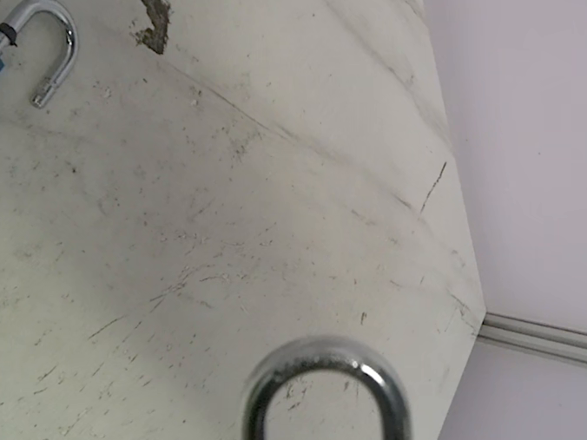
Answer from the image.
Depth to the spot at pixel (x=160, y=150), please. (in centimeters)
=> It's 30.6cm away.
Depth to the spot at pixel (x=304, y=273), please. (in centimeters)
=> It's 42.4cm away.
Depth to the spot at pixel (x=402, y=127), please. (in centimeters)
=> It's 52.4cm away.
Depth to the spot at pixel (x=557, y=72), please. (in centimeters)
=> It's 53.0cm away.
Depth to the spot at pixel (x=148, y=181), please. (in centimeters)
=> It's 30.2cm away.
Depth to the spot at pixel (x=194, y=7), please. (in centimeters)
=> It's 31.2cm away.
